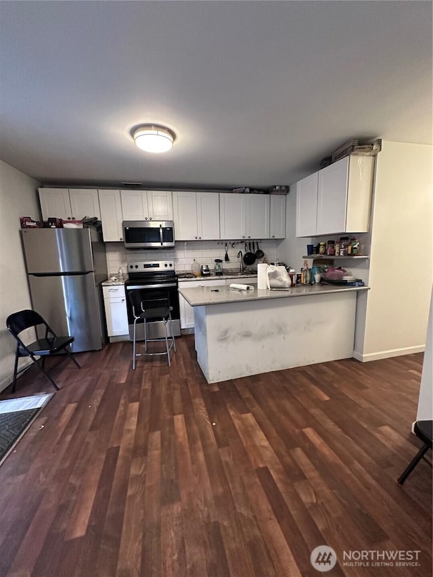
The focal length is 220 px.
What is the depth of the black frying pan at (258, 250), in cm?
433.2
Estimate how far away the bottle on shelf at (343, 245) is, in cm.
264.1
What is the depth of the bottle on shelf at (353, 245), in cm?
252.0
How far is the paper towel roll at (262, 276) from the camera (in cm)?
253.4
